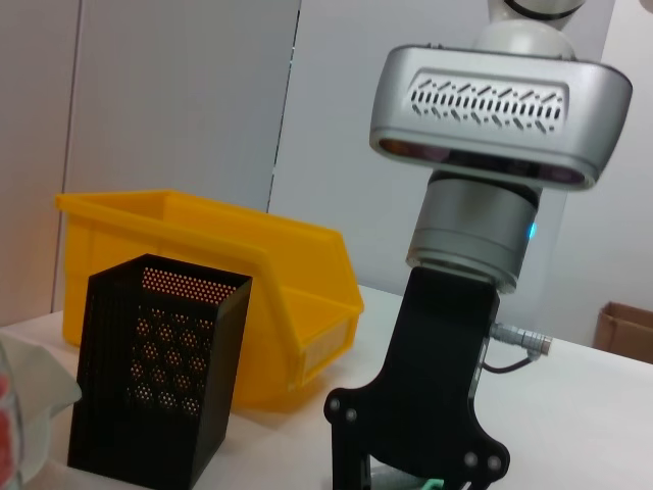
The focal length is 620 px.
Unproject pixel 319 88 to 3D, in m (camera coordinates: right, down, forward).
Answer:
(0.000, -0.232, 0.903)

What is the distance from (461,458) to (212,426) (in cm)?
15.3

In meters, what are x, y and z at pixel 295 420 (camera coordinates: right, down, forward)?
(-0.018, 0.125, 0.452)

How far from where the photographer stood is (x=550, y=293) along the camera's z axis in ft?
9.780

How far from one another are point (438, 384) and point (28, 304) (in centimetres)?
40.7

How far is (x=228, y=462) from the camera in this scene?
38.4 centimetres

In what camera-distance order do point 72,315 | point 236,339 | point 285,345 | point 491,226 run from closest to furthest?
point 491,226
point 236,339
point 285,345
point 72,315

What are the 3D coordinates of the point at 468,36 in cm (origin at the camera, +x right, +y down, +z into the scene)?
(19.6, -28.0, 82.6)

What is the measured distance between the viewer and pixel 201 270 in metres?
0.394

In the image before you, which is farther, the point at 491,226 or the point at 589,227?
the point at 589,227

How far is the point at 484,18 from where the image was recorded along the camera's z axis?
2.680 ft

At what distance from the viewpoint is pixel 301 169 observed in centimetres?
92.9

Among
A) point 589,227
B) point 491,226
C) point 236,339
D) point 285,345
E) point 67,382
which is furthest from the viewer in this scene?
point 589,227

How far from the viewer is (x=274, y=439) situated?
16.56 inches

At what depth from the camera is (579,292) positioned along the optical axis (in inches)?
115.65

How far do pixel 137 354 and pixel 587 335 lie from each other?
2972 millimetres

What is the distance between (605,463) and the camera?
0.472 m

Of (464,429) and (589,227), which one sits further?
(589,227)

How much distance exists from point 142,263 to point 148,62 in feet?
1.000

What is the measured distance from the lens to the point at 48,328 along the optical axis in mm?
544

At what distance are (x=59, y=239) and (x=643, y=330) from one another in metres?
2.626

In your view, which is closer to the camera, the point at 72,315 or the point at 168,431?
the point at 168,431

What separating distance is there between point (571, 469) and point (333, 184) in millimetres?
551
